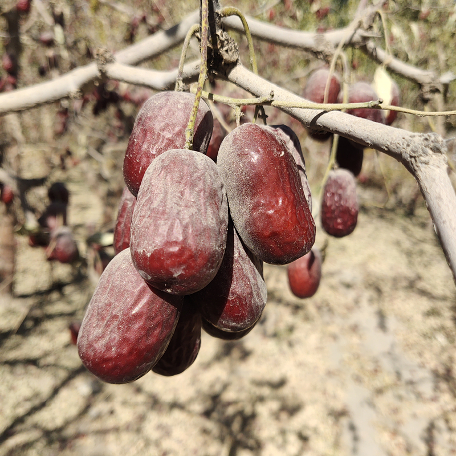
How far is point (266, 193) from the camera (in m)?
0.16
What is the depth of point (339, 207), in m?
0.27
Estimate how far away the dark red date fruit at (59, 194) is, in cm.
53.7
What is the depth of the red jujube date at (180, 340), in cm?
18.6
